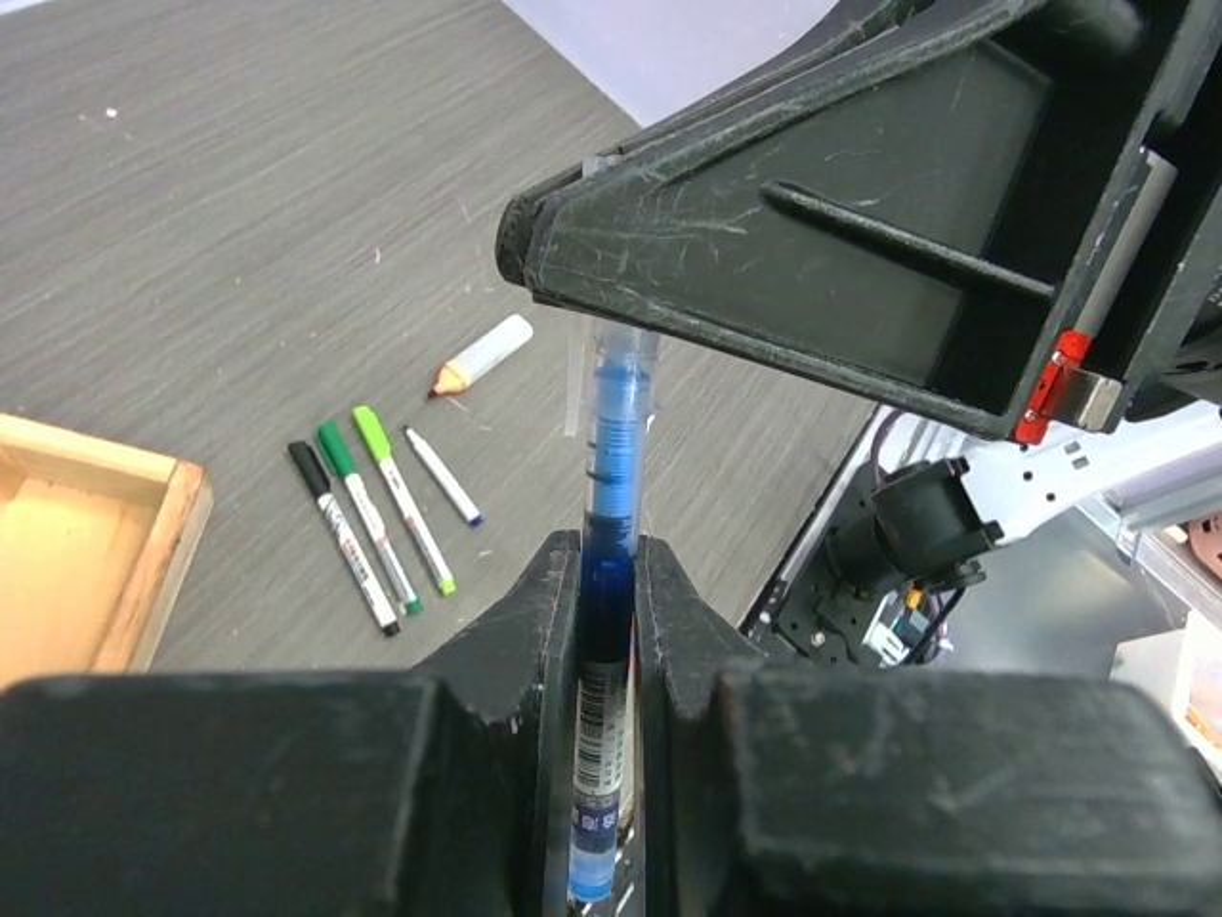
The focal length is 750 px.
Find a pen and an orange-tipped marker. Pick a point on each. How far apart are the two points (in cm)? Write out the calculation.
Pen: at (302, 457), depth ~ 48.1 cm
Orange-tipped marker: at (493, 348), depth ~ 56.7 cm
Offset in the image plane ~ 13.7 cm
Depth offset = 56.7 - 48.1 = 8.6 cm
Distance = sqrt(offset in the image plane**2 + depth offset**2) = sqrt(13.7**2 + 8.6**2) = 16.2 cm
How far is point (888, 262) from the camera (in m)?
0.116
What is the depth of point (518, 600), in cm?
10.4
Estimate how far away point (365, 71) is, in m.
0.647
